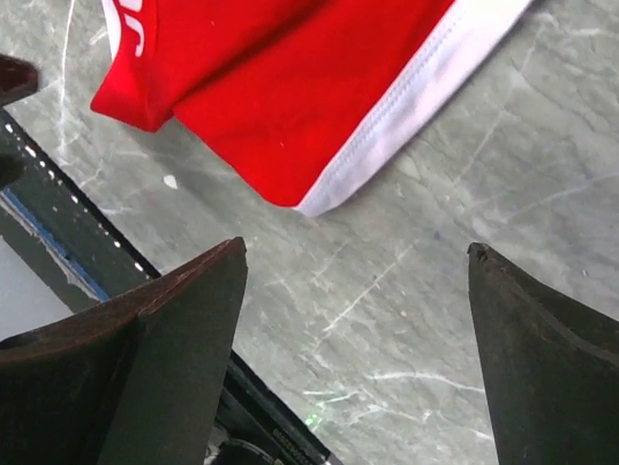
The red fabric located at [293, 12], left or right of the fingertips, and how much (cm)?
2.2 cm to the left
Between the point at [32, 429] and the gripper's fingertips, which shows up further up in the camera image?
the gripper's fingertips
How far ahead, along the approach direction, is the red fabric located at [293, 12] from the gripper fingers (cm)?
~7.6 cm
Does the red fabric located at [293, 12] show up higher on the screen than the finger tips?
yes
